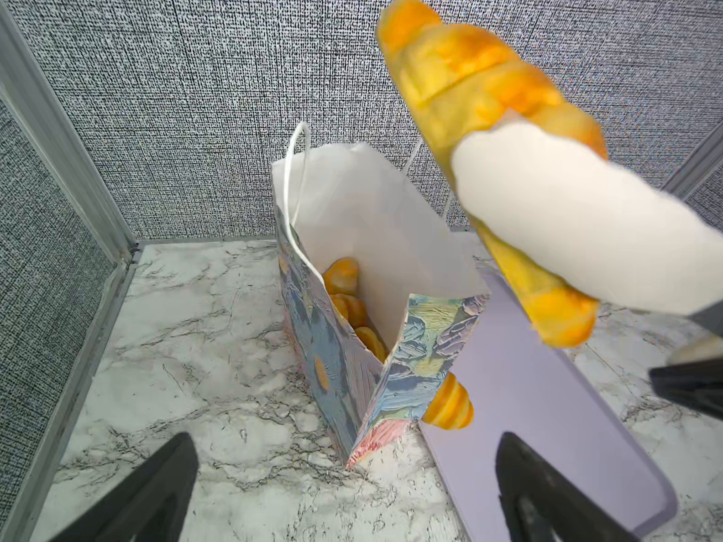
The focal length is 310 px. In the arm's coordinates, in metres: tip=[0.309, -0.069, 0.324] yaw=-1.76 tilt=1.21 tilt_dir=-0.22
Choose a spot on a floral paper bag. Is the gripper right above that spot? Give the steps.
Floral paper bag: pixel (347, 373)
Spot straight below the gripper: (320, 540)
Gap right in the picture: about 0.015 m
Gap up in the picture: about 0.083 m
Picture right, in the arm's axes = (cos(yaw), sin(yaw)) = (cos(-1.76), sin(-1.76)) = (-0.188, -0.982)
Picture up, in the arm's axes = (-sin(yaw), cos(yaw)) = (0.982, -0.188)
Move = gap right * picture right + gap up * picture up = 0.015 * (-0.188, -0.982) + 0.083 * (0.982, -0.188) = (0.079, -0.030) m
New position = tip + move = (0.309, -0.069) + (0.079, -0.030) = (0.388, -0.099) m
Length of the move = sqrt(0.079^2 + (-0.030)^2) = 0.085 m
Lined up (within 0.02 m)? 0.085 >= 0.02, so no
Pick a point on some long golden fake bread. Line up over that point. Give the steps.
Long golden fake bread: pixel (479, 98)
Spot straight below the gripper: (320, 540)
Gap right in the picture: about 0.042 m
Gap up in the picture: about 0.082 m
Picture right, in the arm's axes = (cos(yaw), sin(yaw)) = (cos(-1.76), sin(-1.76)) = (-0.188, -0.982)
Picture up, in the arm's axes = (-sin(yaw), cos(yaw)) = (0.982, -0.188)
Move = gap right * picture right + gap up * picture up = 0.042 * (-0.188, -0.982) + 0.082 * (0.982, -0.188) = (0.073, -0.057) m
New position = tip + move = (0.309, -0.069) + (0.073, -0.057) = (0.382, -0.126) m
Length of the move = sqrt(0.073^2 + (-0.057)^2) = 0.093 m
Already lined up (within 0.02 m)? 0.093 >= 0.02, so no
